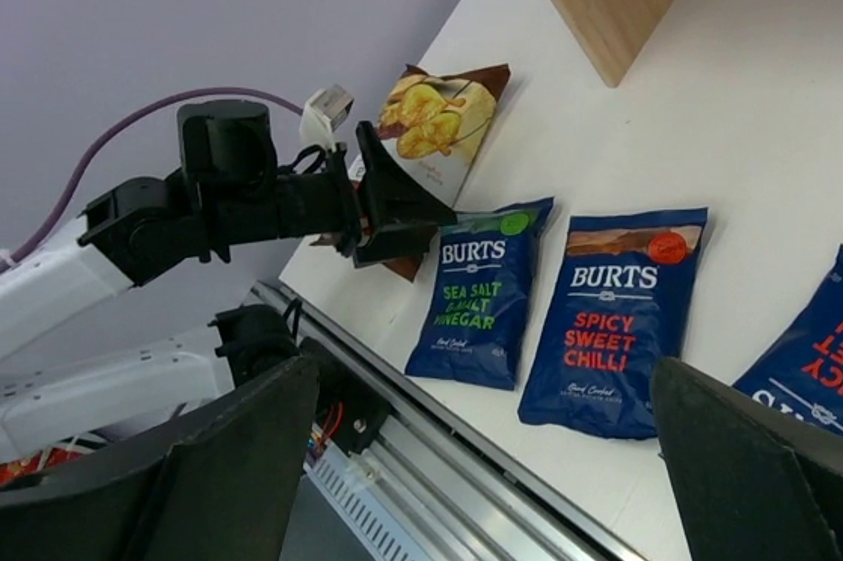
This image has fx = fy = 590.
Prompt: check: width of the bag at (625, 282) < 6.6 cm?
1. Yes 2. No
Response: 2

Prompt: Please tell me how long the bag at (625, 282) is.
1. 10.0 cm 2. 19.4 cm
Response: 2

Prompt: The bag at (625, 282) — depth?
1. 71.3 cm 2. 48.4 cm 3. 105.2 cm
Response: 2

